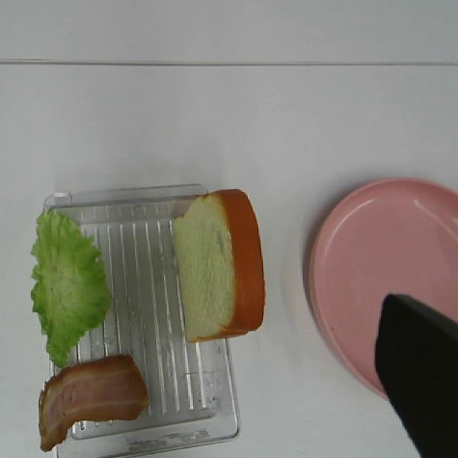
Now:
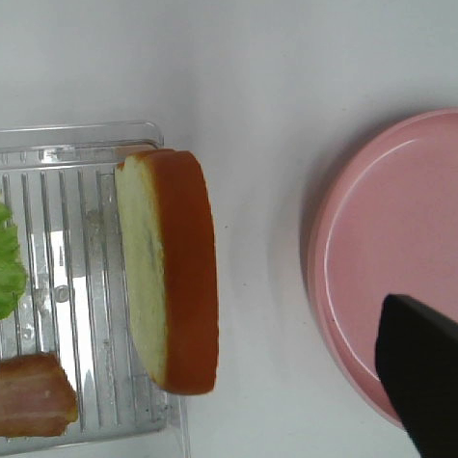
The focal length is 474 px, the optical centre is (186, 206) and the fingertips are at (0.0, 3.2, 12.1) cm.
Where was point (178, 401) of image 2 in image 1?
[225, 390]
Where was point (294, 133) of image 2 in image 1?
[291, 198]
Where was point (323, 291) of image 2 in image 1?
[324, 306]
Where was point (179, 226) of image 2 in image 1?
[239, 221]
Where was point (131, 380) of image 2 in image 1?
[187, 377]
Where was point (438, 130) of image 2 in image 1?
[387, 193]
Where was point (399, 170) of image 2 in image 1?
[365, 221]
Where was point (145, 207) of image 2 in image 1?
[213, 219]
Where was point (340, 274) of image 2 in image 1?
[334, 294]
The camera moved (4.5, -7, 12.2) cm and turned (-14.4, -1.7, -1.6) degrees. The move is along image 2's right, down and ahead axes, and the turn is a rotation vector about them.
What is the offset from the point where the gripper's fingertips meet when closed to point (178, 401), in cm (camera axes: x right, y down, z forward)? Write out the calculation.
In image 1: (225, 390)
Lens distortion: small
With the camera's turn undone = (225, 390) rotated by (14.4, 1.7, 1.6) degrees = (233, 264)
Parallax in y = 264 - 401 = -137 px
Pixels from centre = 264 - 206 = 58 px
Depth = (focal length * move down - pixels from centre * move ahead) / parallax = (474 * (-7) - 58 * 12.2) / (-137) = (-3318 - 707.6) / (-137) = -4025.6 / (-137) = 29.4 cm
Right of the camera = (x - centre x) * depth / focal length = (178 - 186) * 29.4 / 474 = -0.5 cm
Down from the camera = (y - centre y) * depth / focal length = (401 - 206) * 29.4 / 474 = 12.1 cm
Offset = (right, down, depth) - fingertips = (-0.5, 12.1, 29.4) - (0.0, 3.2, 12.1) = (-0.5, 8.9, 17.3) cm
Between the fingers? no
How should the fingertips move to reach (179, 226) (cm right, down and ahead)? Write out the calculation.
In image 1: (239, 221)
Lens distortion: small
With the camera's turn undone = (239, 221) rotated by (14.4, 1.7, 1.6) degrees = (256, 102)
Parallax in y = 102 - 226 = -124 px
Pixels from centre = 102 - 206 = -104 px
Depth = (focal length * move down - pixels from centre * move ahead) / parallax = (474 * (-7) - (-104) * 12.2) / (-124) = (-3318 - (-1268.8)) / (-124) = -2049.2 / (-124) = 16.5 cm
Right of the camera = (x - centre x) * depth / focal length = (179 - 186) * 16.5 / 474 = -0.2 cm
Down from the camera = (y - centre y) * depth / focal length = (226 - 206) * 16.5 / 474 = 0.7 cm
Offset = (right, down, depth) - fingertips = (-0.2, 0.7, 16.5) - (0.0, 3.2, 12.1) = (-0.2, -2.5, 4.4) cm
Between the fingers? no
